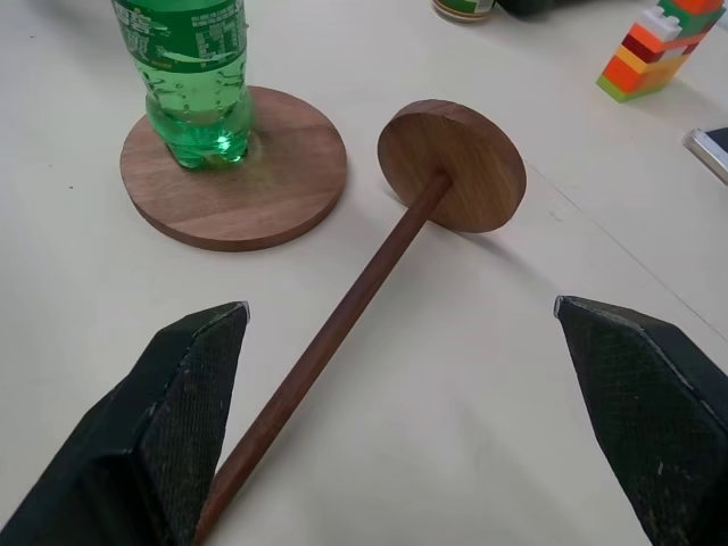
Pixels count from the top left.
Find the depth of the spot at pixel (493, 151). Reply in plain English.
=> Roughly 22.8 cm.
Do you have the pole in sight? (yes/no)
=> Yes
